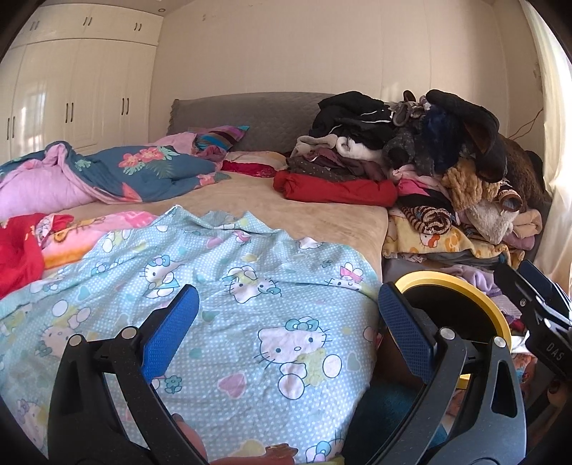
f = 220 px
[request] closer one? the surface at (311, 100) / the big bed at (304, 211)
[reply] the big bed at (304, 211)
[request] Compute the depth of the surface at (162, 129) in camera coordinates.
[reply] 227.3 centimetres
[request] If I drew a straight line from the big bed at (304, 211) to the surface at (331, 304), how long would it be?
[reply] 47.1 centimetres
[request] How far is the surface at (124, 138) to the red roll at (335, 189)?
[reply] 274.6 centimetres
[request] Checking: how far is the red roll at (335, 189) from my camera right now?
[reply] 86.8 centimetres
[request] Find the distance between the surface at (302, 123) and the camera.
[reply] 145.8 centimetres
